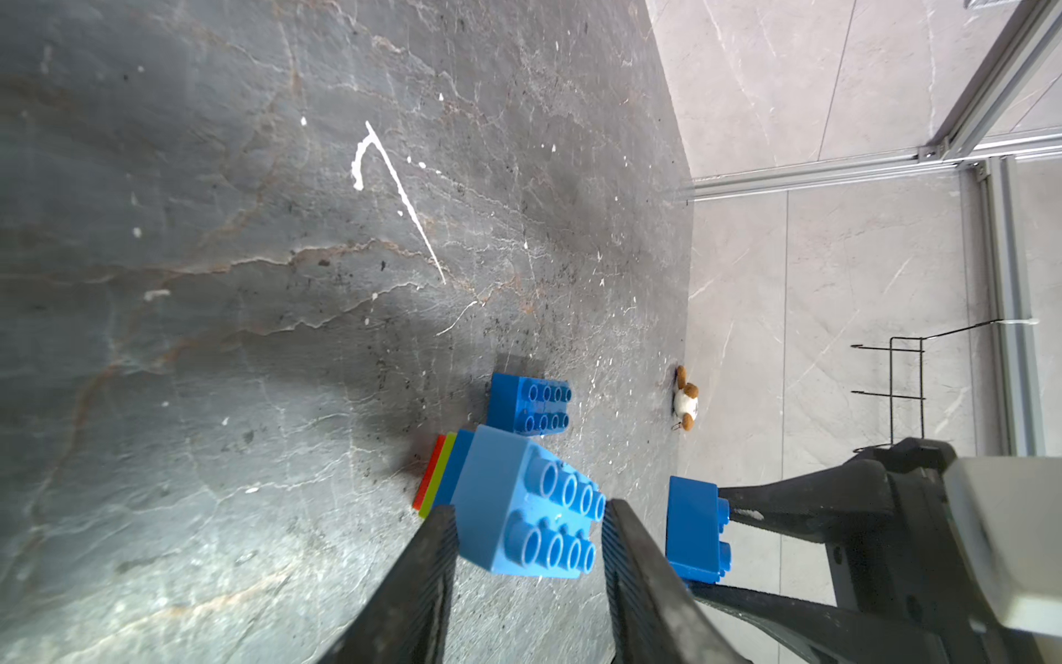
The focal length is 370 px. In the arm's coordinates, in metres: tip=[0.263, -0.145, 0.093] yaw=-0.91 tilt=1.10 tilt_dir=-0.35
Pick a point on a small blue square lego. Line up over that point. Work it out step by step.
Small blue square lego: at (698, 513)
Where the gripper would land: (520, 525)
Offset right in the picture ~ 0.102 m
Offset up in the picture ~ -0.031 m (measured parallel to the ground, though from here the point appears above the landing spot)
Picture right, in the arm's axes = (cos(yaw), sin(yaw)) = (cos(-0.91), sin(-0.91)) = (0.614, -0.790)
Picture up, in the arm's axes = (-sin(yaw), cos(yaw)) = (0.790, 0.614)
Move = offset right * picture right + offset up * picture up = 0.102 * (0.614, -0.790) + (-0.031) * (0.790, 0.614) = (0.038, -0.100) m
Target = tip + move = (0.263, -0.145) + (0.038, -0.100) = (0.301, -0.245) m
Length of the move = sqrt(0.038**2 + (-0.100)**2) = 0.107 m
Lined up to begin with (within 0.02 m)? 0.107 >= 0.02, so no
